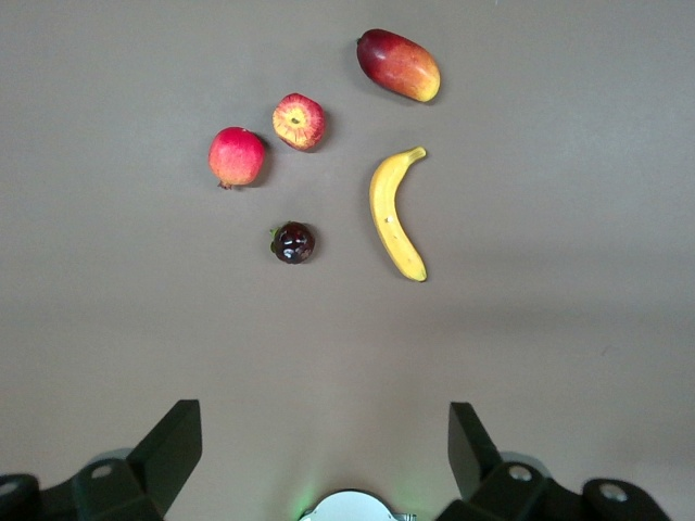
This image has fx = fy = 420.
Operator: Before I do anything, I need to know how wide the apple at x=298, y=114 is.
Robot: 69 mm
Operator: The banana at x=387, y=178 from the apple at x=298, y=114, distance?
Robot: 145 mm
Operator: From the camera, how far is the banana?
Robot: 579 mm
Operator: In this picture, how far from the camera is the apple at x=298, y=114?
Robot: 549 mm
